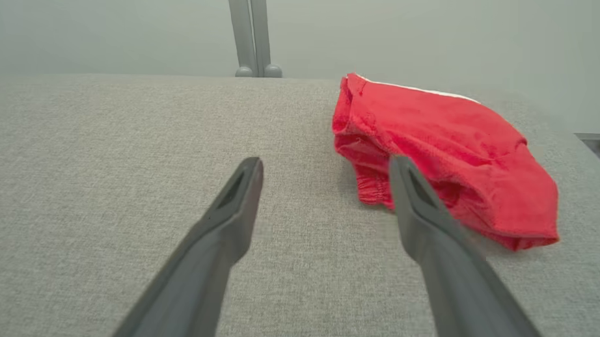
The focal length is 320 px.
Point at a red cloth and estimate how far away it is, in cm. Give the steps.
Position in the image: (466, 148)
Opposite edges: (333, 124), (557, 195)
Size in pixels = √((557 − 333)² + (195 − 124)²) = 235 px
True size ≈ 14.8 cm
Distance from the camera = focal length × true size ÷ size in pixels = 320 × 14.8 ÷ 235 = 20.2 cm
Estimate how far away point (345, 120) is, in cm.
20.6
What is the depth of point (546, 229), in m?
0.186
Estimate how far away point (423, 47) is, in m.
0.662
